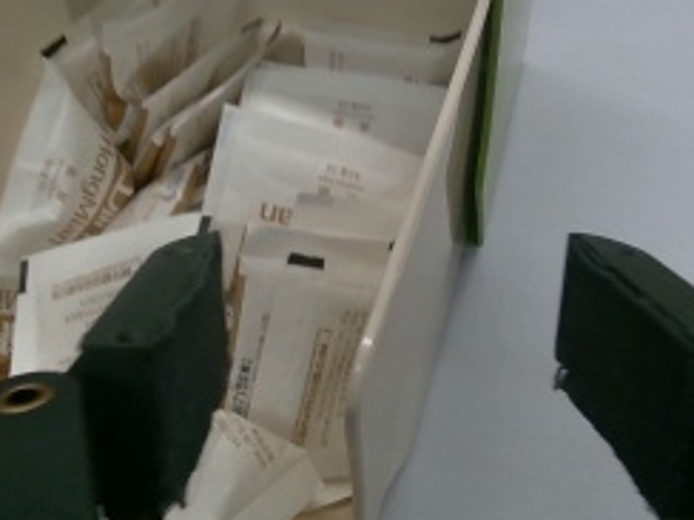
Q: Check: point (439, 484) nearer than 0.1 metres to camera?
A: No.
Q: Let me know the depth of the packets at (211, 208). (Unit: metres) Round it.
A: Close to 0.16 metres.
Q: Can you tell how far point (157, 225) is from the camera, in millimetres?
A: Maybe 156 millimetres.
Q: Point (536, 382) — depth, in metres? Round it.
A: About 0.20 metres from the camera.
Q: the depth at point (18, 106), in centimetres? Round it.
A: That's 18 centimetres.
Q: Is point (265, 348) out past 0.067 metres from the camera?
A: Yes.
